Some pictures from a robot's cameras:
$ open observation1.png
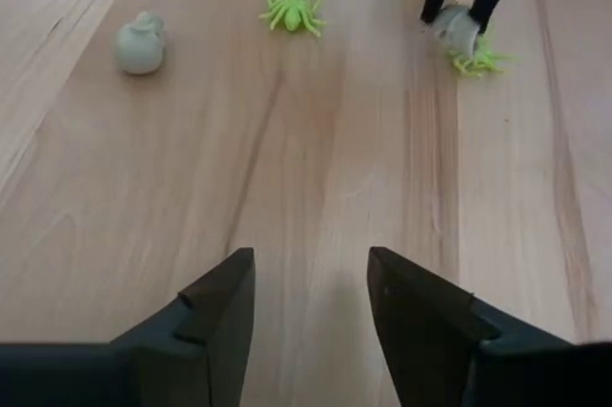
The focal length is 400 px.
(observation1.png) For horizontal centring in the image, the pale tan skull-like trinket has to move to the right.
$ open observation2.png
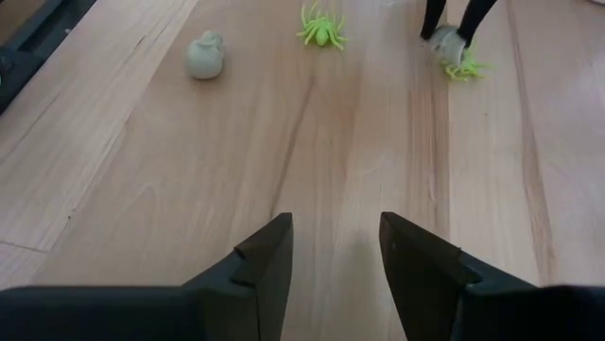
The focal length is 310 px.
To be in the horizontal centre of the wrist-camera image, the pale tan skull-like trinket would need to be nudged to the right.
